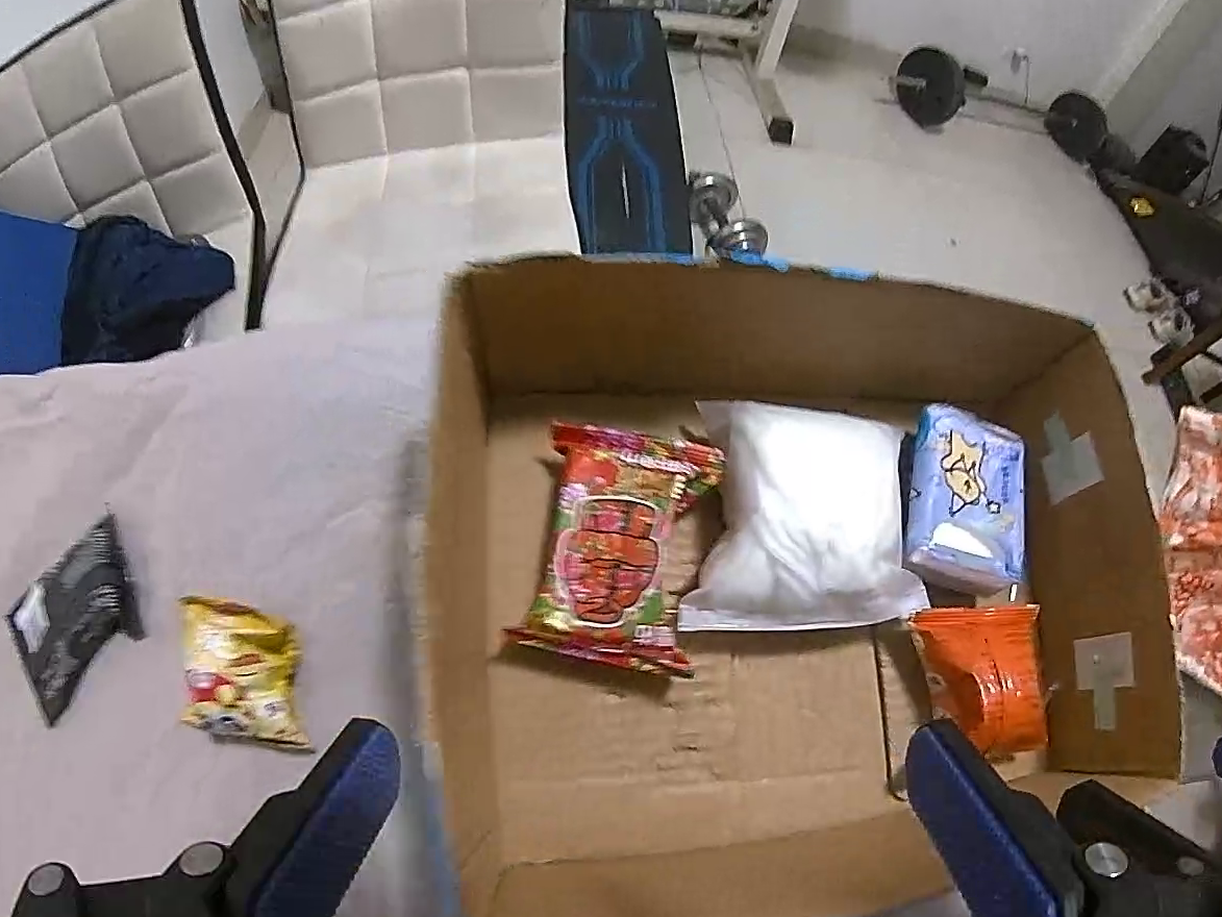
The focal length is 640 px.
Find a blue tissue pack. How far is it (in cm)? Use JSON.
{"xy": [968, 498], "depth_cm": 33.0}
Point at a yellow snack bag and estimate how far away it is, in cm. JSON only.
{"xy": [244, 675], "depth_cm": 25.3}
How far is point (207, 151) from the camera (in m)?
0.605
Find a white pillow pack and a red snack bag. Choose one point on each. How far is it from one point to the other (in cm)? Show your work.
White pillow pack: at (801, 509), depth ≈ 28.9 cm
Red snack bag: at (614, 550), depth ≈ 29.6 cm
Offset across the image ≈ 8.8 cm
Depth offset = 29.6 - 28.9 = 0.7 cm
Straight-line distance = √(offset across the image² + depth offset²) = √(8.8² + 0.7²) = 8.8 cm
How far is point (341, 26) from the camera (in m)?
0.571
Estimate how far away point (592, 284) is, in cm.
25.7
